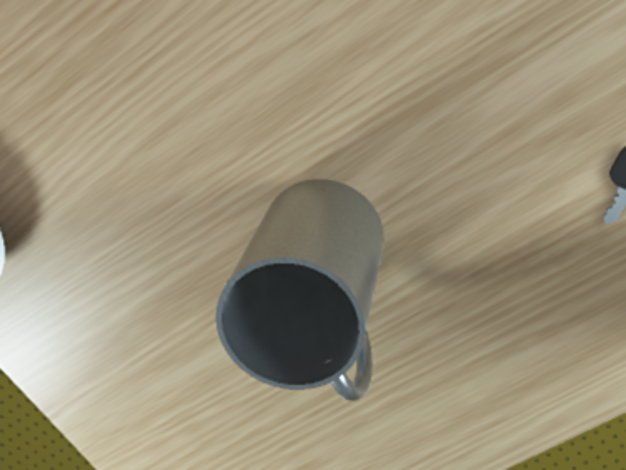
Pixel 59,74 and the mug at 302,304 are 203 millimetres apart.
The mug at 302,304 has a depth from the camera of 526 millimetres.
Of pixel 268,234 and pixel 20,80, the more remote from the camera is pixel 20,80.
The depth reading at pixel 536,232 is 510 millimetres.
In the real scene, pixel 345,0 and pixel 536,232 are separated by 180 millimetres, point to point.
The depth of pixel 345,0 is 472 millimetres.
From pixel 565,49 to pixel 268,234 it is 194 millimetres.
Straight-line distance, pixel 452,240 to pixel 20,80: 281 millimetres.
